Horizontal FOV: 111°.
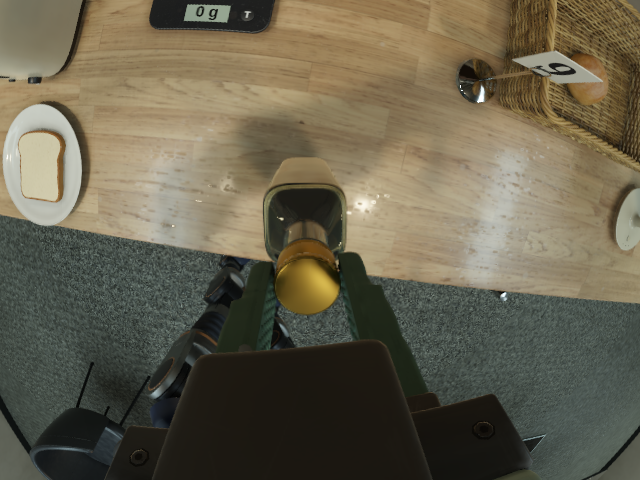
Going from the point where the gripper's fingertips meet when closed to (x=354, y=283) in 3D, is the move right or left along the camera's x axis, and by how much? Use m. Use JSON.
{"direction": "right", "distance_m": 0.021}

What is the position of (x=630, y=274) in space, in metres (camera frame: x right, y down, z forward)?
(0.751, 0.083, 0.542)

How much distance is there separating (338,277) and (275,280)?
2.9 cm

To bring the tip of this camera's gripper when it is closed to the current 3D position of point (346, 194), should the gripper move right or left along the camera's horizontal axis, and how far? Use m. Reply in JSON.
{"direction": "right", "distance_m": 0.043}

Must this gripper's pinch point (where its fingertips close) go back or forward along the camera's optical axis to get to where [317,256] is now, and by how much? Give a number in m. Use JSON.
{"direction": "back", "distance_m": 0.022}

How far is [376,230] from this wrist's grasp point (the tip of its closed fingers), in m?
0.315

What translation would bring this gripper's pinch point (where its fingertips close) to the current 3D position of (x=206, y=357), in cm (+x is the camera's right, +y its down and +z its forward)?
(-1.1, 0.2, -12.0)

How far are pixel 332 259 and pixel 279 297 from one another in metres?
0.031

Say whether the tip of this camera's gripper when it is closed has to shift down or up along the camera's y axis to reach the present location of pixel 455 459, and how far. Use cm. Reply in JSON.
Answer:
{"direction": "down", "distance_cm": 2.2}

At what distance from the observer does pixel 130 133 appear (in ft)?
1.309

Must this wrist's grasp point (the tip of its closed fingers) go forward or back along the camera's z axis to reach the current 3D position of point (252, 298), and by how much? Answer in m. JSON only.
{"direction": "back", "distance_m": 0.040}

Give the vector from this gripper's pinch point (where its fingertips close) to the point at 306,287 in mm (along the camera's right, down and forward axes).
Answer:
(0, 6, -18)

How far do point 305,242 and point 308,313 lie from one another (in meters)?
0.035

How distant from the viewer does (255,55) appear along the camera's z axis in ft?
1.236

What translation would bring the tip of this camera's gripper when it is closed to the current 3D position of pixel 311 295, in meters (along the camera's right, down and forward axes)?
(0.003, 0.009, -0.017)

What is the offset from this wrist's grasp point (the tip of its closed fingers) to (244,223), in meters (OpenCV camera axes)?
(-0.100, -0.039, 0.288)

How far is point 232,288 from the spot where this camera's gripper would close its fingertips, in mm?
849

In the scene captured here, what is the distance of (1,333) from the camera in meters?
1.567

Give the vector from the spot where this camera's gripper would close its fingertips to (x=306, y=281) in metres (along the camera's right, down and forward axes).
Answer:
(0.001, 0.003, -0.019)

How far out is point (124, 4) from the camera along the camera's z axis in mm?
329
